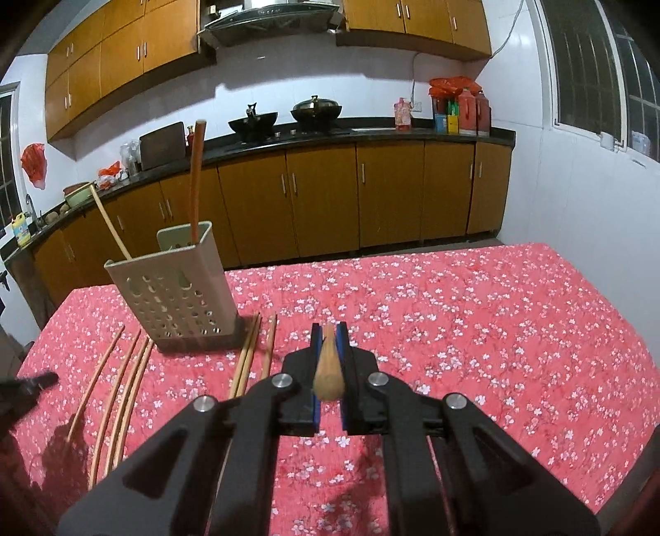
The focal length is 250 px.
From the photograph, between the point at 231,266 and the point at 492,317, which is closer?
the point at 492,317

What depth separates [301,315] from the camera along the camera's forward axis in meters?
0.34

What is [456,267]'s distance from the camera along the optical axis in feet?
1.32

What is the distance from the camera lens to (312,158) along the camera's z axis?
4.170 feet

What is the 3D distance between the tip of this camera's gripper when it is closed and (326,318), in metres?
0.20

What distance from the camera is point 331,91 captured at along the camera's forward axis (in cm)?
152.7

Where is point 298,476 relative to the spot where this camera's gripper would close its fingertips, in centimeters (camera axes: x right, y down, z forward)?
(-2.8, 13.9, 3.1)

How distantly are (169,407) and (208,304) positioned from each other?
133mm

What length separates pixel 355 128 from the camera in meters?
1.69

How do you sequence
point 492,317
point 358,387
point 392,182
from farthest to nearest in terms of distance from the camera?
point 392,182 > point 492,317 > point 358,387

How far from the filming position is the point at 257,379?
0.822 ft

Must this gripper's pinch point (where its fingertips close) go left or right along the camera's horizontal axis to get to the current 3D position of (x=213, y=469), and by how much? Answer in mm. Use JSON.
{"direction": "left", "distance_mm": 34}

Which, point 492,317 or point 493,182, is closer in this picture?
point 492,317

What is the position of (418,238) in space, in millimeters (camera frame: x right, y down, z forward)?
(602, -207, 1639)

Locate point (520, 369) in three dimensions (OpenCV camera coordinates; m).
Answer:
(0.224, 0.118, 0.216)

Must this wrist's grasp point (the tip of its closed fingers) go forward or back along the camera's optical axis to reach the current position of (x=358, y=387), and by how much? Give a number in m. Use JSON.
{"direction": "back", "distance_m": 0.051}

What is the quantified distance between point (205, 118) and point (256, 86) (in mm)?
447

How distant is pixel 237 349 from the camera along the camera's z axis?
0.29 metres

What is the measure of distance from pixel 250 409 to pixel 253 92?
6.533 ft

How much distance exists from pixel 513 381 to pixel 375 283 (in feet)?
0.81

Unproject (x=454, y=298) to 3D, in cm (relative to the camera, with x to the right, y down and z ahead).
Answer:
(18.3, 4.3, 33.7)

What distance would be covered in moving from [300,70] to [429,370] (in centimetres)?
196.4

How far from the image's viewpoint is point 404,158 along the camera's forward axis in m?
1.33

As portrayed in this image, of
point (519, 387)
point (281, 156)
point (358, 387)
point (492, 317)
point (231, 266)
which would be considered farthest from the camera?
point (231, 266)

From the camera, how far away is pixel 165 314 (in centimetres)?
24.8

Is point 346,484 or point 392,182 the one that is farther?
point 392,182

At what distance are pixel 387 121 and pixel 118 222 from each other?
2070 millimetres
